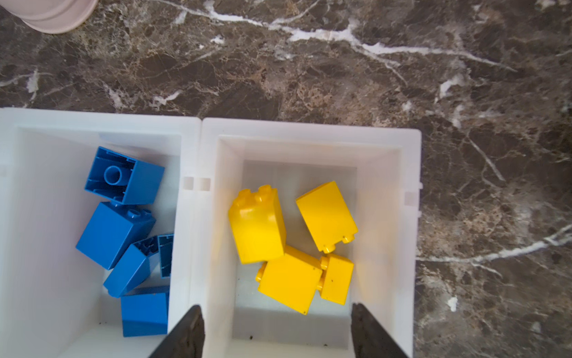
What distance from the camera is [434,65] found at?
211mm

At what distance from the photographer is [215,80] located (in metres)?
0.212

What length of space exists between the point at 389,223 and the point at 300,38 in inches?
6.68

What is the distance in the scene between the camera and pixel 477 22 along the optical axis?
21.4 centimetres

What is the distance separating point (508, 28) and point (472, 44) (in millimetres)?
33

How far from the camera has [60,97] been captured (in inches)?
8.37

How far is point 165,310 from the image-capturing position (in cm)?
18.1

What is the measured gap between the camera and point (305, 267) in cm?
16.5

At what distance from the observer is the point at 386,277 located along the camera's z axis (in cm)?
13.4

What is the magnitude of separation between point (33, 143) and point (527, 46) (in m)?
0.381

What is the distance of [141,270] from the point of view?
0.174 m

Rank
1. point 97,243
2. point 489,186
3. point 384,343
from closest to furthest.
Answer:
point 384,343
point 97,243
point 489,186

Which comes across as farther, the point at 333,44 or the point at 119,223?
the point at 333,44

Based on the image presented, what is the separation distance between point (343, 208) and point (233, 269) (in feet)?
0.326

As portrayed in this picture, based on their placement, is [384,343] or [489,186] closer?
[384,343]

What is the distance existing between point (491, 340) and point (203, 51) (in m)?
0.341

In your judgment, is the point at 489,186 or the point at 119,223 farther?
the point at 489,186

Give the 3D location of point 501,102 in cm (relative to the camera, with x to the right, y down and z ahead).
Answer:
(18.4, -6.1, 20.9)

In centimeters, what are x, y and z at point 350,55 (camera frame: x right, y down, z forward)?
(5.7, -10.3, 21.3)

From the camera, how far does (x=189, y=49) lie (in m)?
0.214

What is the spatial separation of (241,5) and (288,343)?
284mm

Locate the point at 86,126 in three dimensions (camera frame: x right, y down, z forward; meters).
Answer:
(-0.115, -0.028, 0.129)

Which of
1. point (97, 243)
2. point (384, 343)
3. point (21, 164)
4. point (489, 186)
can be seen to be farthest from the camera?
point (489, 186)
